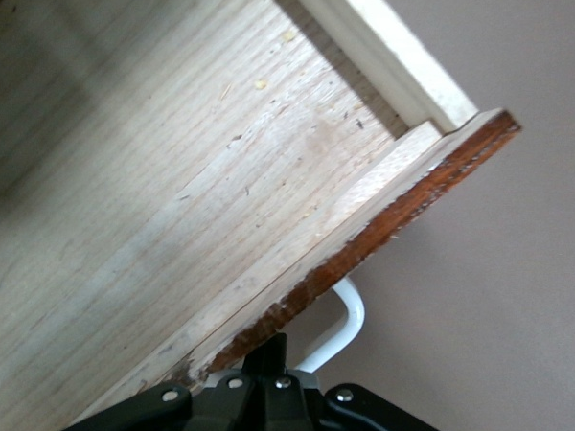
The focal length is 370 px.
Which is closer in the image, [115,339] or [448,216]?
[115,339]

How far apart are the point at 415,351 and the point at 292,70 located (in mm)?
246

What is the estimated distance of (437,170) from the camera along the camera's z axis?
11.6 cm

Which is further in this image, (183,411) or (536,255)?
(536,255)

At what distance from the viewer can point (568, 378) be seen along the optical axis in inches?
11.54

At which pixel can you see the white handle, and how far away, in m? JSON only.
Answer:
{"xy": [353, 317], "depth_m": 0.181}

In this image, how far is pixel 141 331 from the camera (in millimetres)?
210

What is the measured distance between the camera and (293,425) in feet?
0.296

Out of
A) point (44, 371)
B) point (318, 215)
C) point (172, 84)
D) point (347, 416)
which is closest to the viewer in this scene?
point (347, 416)

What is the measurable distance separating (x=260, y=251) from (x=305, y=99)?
0.266 ft

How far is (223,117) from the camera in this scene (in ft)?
0.629

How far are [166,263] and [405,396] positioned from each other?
0.770 ft

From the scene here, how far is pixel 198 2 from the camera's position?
187mm

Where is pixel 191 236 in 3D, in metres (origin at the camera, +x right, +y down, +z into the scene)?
(-0.052, 0.011, 0.201)

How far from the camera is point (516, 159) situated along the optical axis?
28.6cm

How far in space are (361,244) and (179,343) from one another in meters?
0.096

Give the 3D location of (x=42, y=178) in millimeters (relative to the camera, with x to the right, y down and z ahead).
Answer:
(-137, -21, 208)

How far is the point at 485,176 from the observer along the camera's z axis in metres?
0.290
